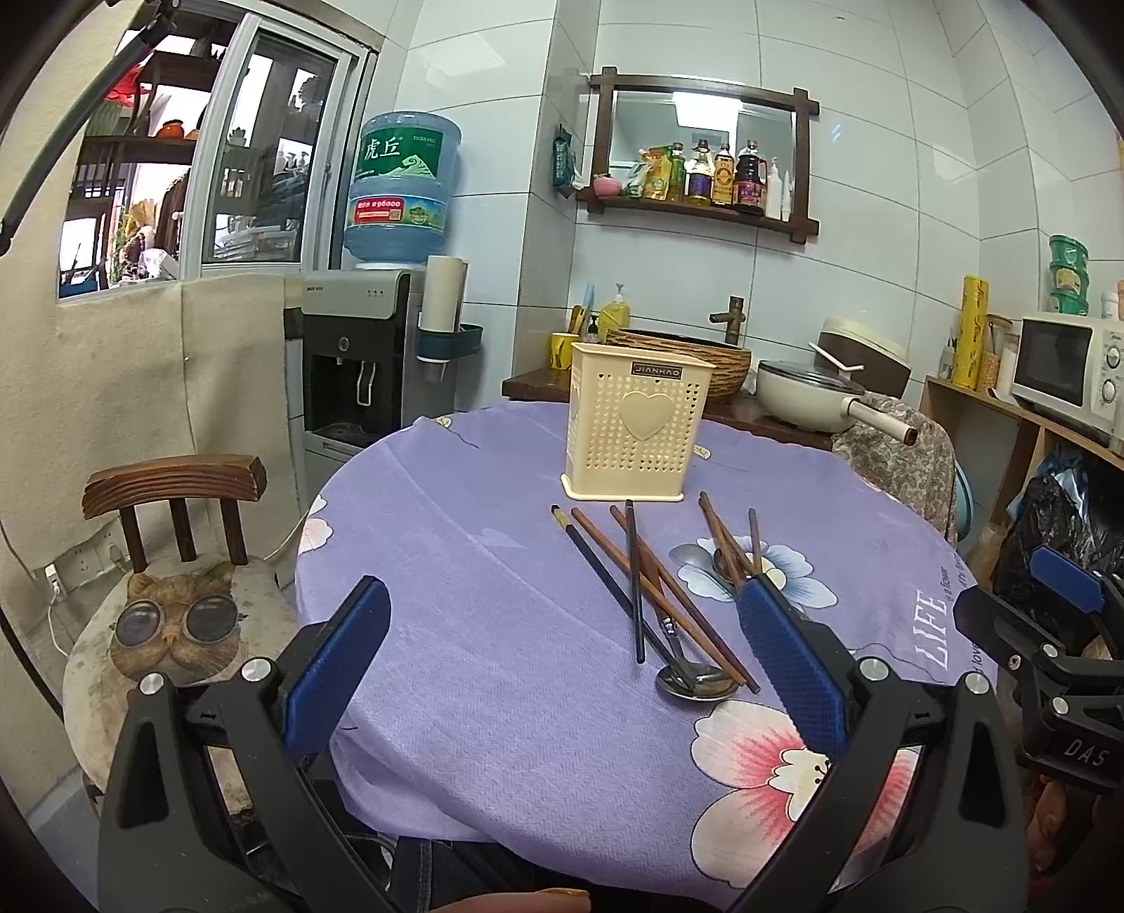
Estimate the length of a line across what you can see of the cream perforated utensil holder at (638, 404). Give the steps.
Physical span ≈ 13.6 cm
Edges: (568, 420), (696, 431)
Span in the image = √((696 − 568)² + (431 − 420)²) = 128 px
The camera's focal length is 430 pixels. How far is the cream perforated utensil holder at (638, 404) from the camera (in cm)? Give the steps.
Depth = focal length × physical span / span in the image = 430 × 13.6 / 128 = 45.7 cm
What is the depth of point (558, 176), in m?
1.000
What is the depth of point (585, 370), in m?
0.402
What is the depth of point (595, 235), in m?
1.296
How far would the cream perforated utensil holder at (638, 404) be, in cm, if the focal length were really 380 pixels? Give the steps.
Depth = focal length × physical span / span in the image = 380 × 13.6 / 128 = 40.4 cm
